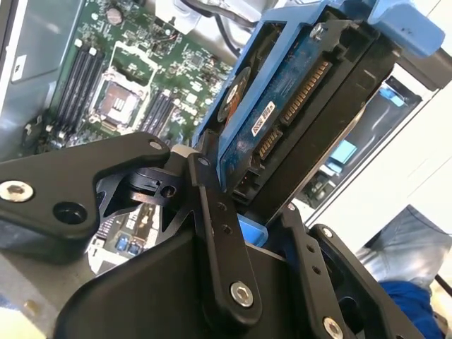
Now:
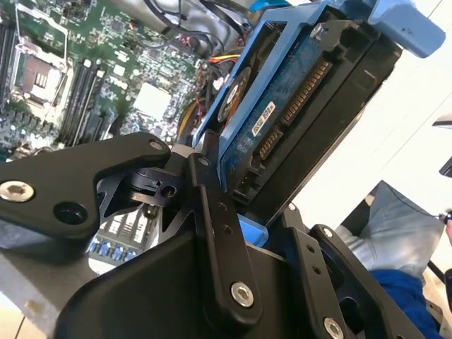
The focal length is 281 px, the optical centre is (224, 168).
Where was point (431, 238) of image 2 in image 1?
[441, 253]
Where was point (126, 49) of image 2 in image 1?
[201, 80]
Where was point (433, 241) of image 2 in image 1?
[443, 256]
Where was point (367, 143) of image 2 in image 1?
[402, 169]
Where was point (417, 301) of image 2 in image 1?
[425, 310]
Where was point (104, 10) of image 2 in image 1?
[187, 46]
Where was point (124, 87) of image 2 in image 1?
[194, 113]
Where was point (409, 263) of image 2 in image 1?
[419, 276]
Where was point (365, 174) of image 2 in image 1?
[396, 197]
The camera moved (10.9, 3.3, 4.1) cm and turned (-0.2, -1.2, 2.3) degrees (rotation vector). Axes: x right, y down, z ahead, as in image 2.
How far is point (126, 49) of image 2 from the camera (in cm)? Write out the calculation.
Same point in image 1: (201, 80)
Lens distortion: small
With the camera's turn undone = (201, 80) rotated by (0.2, 1.2, -2.3) degrees = (203, 80)
Parallax in x = 203 - 126 = 77 px
Pixels from centre = 203 - 224 = -21 px
Depth = (focal length * move right - pixels from centre * move ahead) / parallax = (281 * 10.9 - (-21) * 4.1) / 77 = (3062.9 - (-86.1)) / 77 = 3149 / 77 = 40.9 cm
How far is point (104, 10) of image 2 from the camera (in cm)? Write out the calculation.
Same point in image 1: (187, 46)
Lens distortion: small
With the camera's turn undone = (187, 46) rotated by (0.2, 1.2, -2.3) degrees = (188, 47)
Parallax in x = 188 - 104 = 84 px
Pixels from centre = 188 - 224 = -36 px
Depth = (focal length * move right - pixels from centre * move ahead) / parallax = (281 * 10.9 - (-36) * 4.1) / 84 = (3062.9 - (-147.6)) / 84 = 3210.5 / 84 = 38.2 cm
